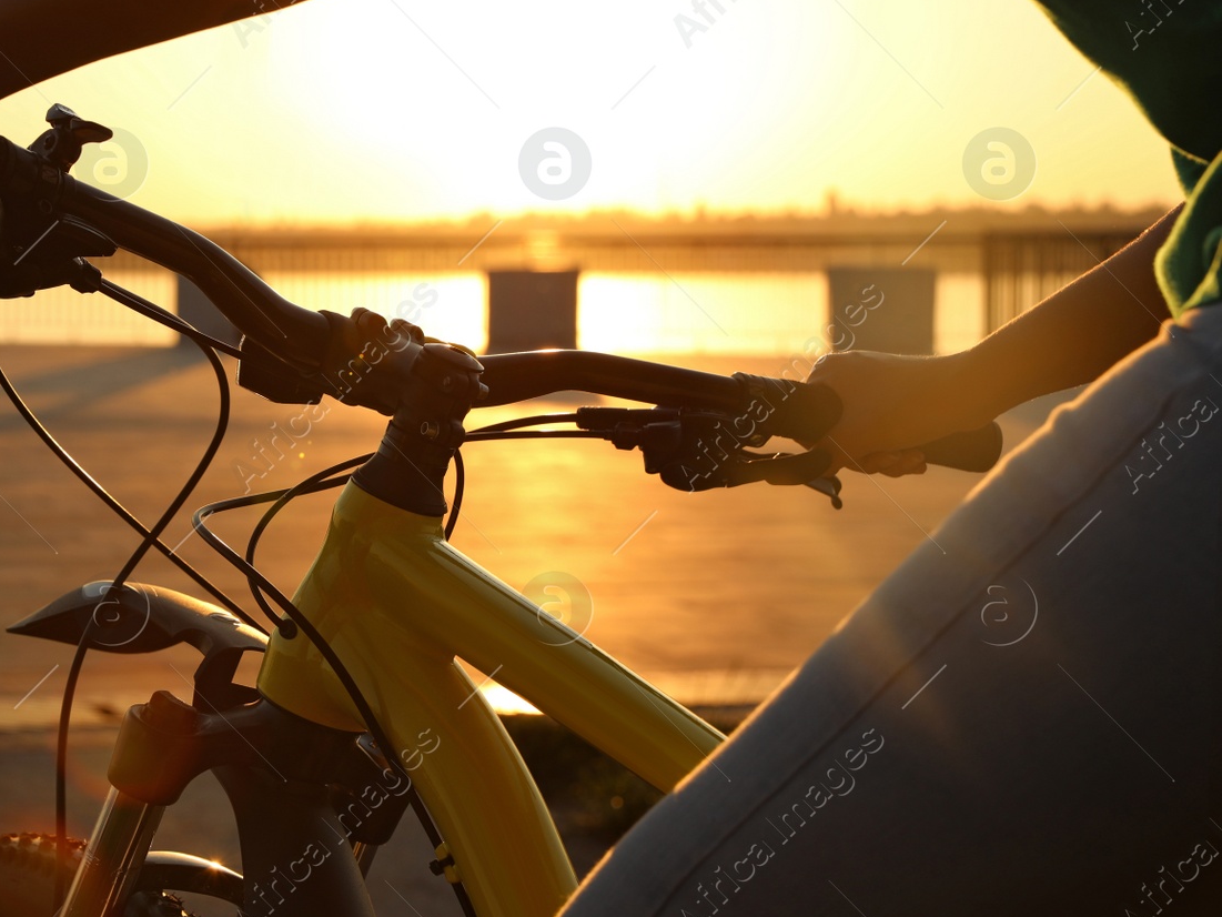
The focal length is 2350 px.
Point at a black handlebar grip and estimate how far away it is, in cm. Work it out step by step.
Location: (825, 413)
Edges: (738, 378), (999, 457)
Apparent size = √((999 - 738)² + (457 - 378)²) = 273 px
Real size ≈ 13.5 cm
Distance from the camera = focal length · real size / apparent size = 2350 · 13.5 / 273 = 116.2 cm
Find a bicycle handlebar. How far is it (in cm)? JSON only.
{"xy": [226, 278], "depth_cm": 106.8}
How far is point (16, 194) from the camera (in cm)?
104.2
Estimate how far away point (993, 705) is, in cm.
83.2
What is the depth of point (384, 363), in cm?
107.2
